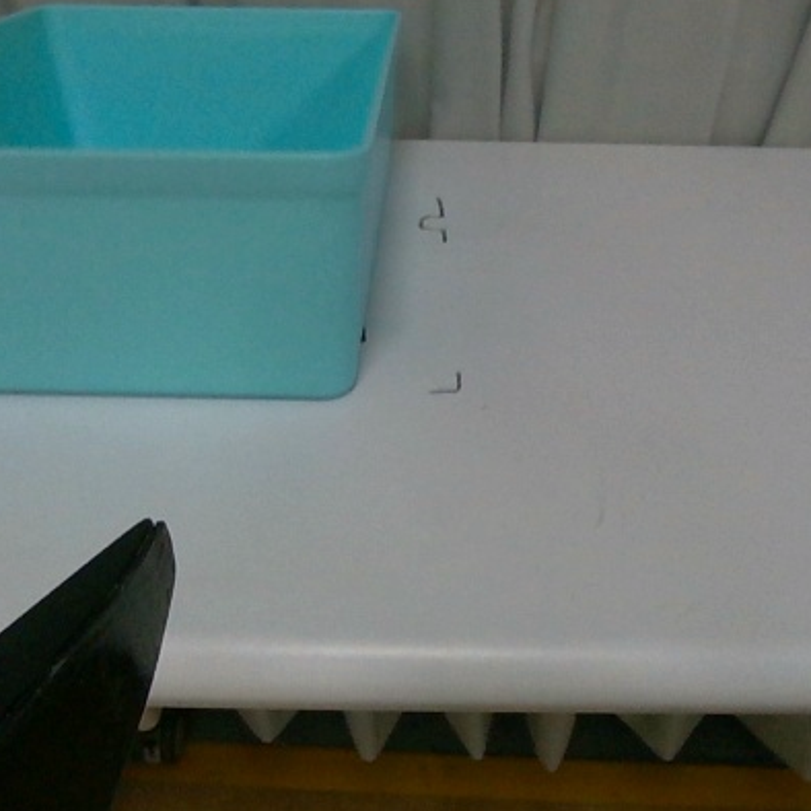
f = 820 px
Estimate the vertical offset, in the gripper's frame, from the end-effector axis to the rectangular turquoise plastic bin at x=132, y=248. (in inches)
Down: 2.0 in.

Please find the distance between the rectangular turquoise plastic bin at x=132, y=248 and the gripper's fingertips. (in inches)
About 9.7 in.

